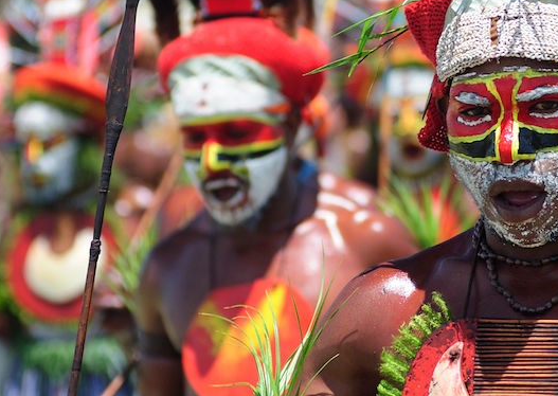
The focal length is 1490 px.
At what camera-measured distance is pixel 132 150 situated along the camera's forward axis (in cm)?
983

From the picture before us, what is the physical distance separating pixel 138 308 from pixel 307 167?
62 centimetres

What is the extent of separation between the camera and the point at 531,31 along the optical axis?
99.1 inches

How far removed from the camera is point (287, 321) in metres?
3.81

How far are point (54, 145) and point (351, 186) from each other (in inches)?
99.2

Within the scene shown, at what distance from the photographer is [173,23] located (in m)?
4.45

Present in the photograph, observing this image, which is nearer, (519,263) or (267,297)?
(519,263)

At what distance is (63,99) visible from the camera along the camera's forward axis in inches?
252

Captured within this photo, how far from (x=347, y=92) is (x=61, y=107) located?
3.19m

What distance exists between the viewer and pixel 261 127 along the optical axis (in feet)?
13.1

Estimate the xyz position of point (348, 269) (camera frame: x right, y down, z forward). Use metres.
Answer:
(0.18, 0.19, 3.91)

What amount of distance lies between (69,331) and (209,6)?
258 cm

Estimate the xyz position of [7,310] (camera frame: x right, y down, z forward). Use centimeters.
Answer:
(-119, 50, 663)

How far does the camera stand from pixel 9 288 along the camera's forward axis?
657cm

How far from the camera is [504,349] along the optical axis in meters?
2.50

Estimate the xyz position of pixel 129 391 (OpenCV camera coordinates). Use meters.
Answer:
(-0.63, 0.82, 6.33)

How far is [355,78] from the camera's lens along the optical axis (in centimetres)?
851

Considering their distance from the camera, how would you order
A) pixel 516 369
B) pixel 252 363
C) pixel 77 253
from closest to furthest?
pixel 516 369 < pixel 252 363 < pixel 77 253

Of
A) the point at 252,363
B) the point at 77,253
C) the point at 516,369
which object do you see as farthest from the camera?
the point at 77,253

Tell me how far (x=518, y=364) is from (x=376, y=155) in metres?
5.46

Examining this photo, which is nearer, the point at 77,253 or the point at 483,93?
the point at 483,93

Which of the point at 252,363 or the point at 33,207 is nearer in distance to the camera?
the point at 252,363

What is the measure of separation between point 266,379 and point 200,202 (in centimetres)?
236
